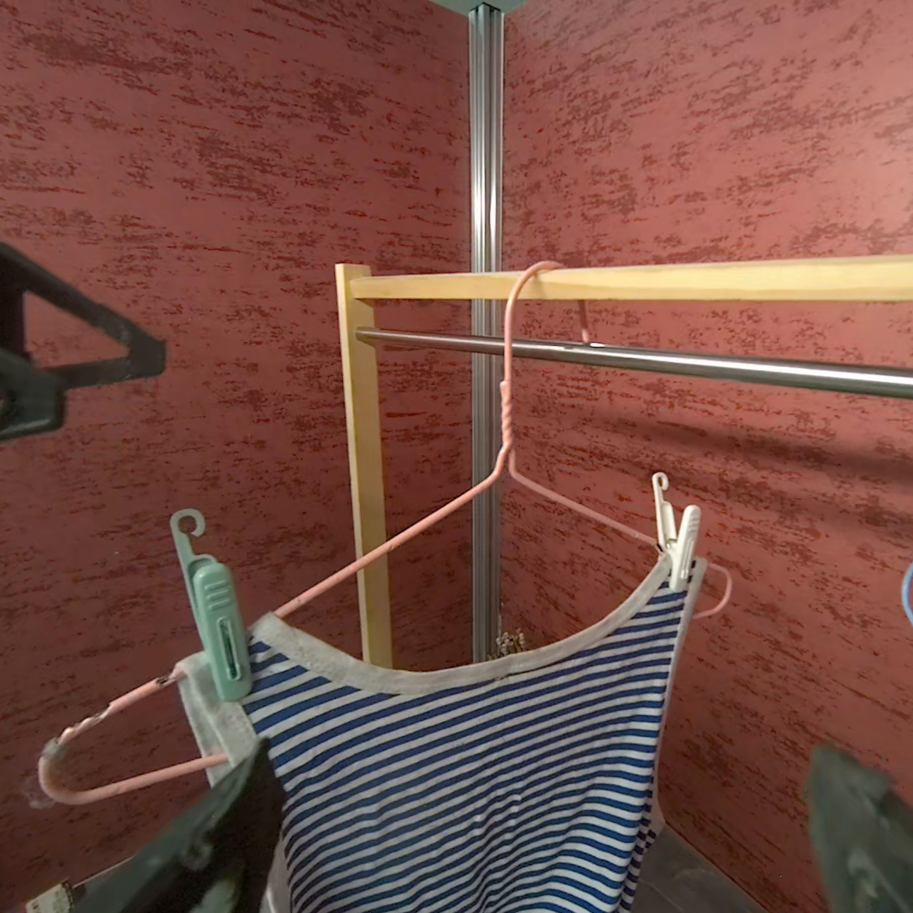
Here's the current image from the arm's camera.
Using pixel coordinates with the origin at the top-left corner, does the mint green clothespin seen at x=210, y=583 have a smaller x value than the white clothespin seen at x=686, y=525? yes
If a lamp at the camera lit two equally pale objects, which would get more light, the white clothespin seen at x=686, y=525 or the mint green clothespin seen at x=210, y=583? the mint green clothespin
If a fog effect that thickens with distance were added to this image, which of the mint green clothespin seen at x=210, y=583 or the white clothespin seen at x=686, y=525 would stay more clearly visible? the mint green clothespin
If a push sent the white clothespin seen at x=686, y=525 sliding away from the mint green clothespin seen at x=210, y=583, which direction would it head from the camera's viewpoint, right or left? right
